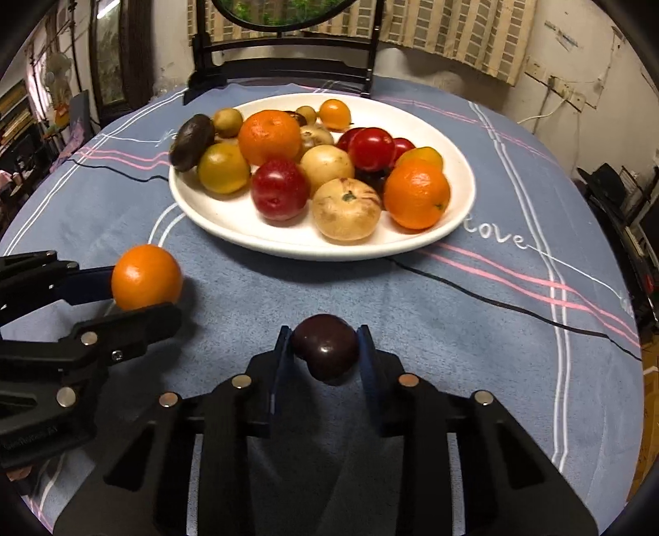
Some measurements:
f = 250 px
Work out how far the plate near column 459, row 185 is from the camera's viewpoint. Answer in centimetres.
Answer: 17.6 centimetres.
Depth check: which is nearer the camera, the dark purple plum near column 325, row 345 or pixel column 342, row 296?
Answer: The dark purple plum near column 325, row 345.
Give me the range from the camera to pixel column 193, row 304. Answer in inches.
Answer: 5.2 inches.
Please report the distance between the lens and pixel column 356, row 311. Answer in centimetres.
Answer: 13.7 centimetres.
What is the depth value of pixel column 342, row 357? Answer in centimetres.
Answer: 10.4 centimetres.
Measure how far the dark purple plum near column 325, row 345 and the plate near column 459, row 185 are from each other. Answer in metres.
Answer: 0.163 metres.
